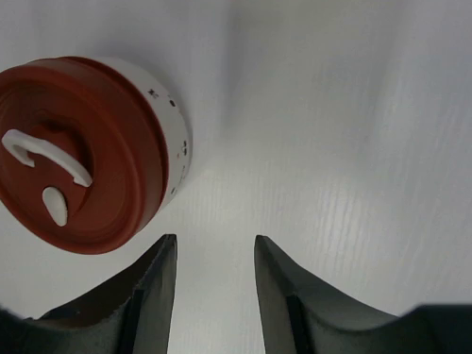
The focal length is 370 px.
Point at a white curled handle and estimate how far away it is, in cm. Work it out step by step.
Location: (17, 143)
Opposite edges: (2, 140), (88, 172)
Size in the image = sqrt((88 - 2)^2 + (172 - 140)^2) = 92 px
Actual size: about 4.7 cm
Distance = focal length * actual size / size in the image = 370 * 4.7 / 92 = 18.9 cm
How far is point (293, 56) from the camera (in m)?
0.209
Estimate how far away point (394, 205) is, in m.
0.220
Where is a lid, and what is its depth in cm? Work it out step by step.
Location: (71, 147)
Opposite edges: (42, 60), (106, 251)
Size in the image = sqrt((106 - 42)^2 + (251 - 60)^2) = 201 px
Actual size: about 10.9 cm
Distance = focal length * actual size / size in the image = 370 * 10.9 / 201 = 20.1 cm
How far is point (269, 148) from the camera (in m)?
0.232
